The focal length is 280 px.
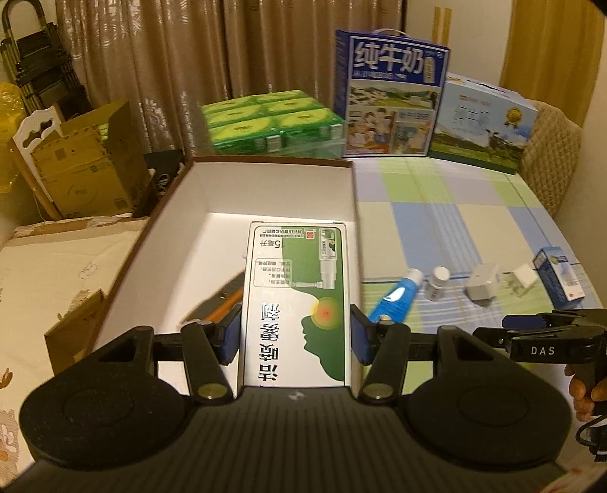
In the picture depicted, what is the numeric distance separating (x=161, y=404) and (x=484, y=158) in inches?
30.39

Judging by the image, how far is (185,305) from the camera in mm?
363

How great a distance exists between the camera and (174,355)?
8.7 cm

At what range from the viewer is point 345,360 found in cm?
12.0

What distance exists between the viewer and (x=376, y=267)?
0.409 m

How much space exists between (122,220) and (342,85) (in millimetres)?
870

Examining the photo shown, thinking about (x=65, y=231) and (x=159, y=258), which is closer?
(x=159, y=258)

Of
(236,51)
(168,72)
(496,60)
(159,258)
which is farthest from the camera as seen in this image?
(168,72)

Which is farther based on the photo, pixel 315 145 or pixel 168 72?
pixel 168 72

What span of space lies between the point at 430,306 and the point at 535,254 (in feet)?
0.968

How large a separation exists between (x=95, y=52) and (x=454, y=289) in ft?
6.281

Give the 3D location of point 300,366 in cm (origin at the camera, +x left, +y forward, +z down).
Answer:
(-0.2, 11.9, 5.7)

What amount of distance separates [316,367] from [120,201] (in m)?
1.106

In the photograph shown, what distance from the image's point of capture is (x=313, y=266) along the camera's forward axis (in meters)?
0.141

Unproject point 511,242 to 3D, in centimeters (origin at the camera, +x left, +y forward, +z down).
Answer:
(-41.5, 43.2, 0.4)

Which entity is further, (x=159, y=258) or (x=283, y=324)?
(x=159, y=258)

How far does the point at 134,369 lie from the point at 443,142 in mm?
708

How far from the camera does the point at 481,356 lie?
6.8 cm

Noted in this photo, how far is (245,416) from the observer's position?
0.051m

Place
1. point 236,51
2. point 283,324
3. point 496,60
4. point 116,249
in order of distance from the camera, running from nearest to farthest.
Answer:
point 283,324, point 496,60, point 116,249, point 236,51

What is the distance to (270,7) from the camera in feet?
3.300

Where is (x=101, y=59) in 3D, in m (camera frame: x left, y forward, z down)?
(1.110, 1.068, -1.031)

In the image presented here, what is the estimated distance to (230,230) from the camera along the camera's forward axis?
1.506ft
